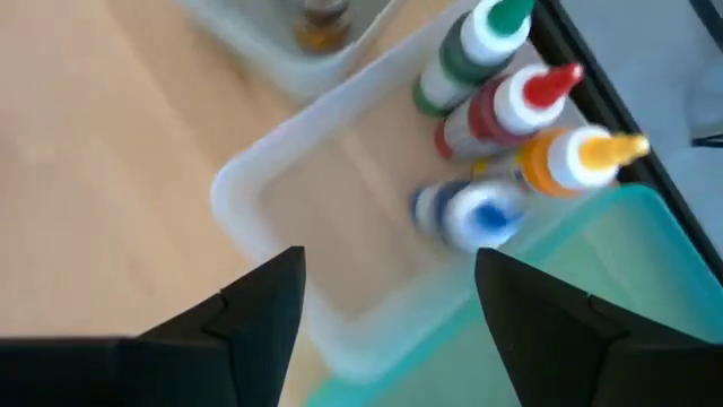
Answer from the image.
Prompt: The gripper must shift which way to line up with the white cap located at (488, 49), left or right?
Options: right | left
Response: right

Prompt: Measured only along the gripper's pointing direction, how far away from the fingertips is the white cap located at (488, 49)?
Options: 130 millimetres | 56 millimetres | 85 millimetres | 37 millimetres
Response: 85 millimetres

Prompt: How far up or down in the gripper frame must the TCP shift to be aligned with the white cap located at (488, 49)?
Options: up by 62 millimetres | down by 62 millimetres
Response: up by 62 millimetres

